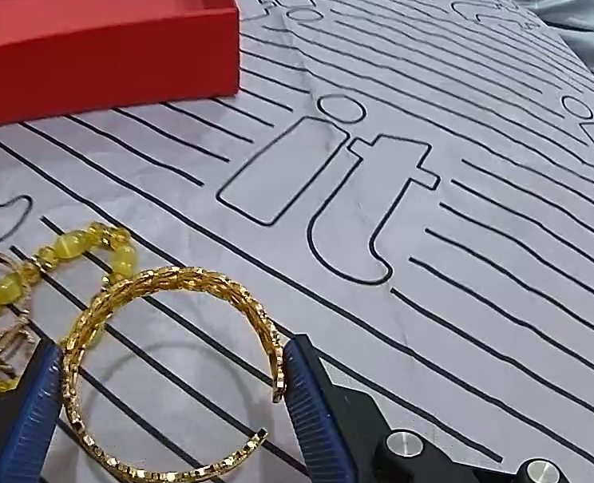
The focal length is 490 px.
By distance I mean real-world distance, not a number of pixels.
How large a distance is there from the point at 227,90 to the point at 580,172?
20.3cm

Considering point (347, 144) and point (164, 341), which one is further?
point (347, 144)

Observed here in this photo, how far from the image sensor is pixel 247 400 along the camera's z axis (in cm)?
15.4

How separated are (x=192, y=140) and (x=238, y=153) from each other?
24 mm

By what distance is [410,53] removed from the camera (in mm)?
307

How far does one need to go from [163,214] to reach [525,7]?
452 mm

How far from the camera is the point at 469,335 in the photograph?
17.8 centimetres

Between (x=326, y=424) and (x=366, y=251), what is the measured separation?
0.11 meters

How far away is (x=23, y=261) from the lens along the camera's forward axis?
176 millimetres

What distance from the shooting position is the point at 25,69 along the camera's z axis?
0.21 metres

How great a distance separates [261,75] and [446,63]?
12.7 cm

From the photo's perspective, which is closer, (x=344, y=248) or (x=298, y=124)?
(x=344, y=248)

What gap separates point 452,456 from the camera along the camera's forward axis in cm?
14.8

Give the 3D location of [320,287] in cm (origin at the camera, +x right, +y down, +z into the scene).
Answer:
(0.9, 1.7, 18.5)

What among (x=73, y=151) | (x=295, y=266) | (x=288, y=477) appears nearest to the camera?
(x=288, y=477)

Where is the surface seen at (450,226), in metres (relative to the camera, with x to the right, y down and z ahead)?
(0.068, -0.006, 0.211)

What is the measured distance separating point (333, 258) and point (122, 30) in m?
0.14

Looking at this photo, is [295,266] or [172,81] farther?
[172,81]

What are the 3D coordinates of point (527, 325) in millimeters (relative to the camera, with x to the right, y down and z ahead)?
(94, 33, 182)

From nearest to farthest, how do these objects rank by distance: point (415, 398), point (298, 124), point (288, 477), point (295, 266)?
point (288, 477)
point (415, 398)
point (295, 266)
point (298, 124)

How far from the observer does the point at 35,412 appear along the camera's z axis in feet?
0.28

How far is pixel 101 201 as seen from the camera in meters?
0.20

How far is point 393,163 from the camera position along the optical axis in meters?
0.23
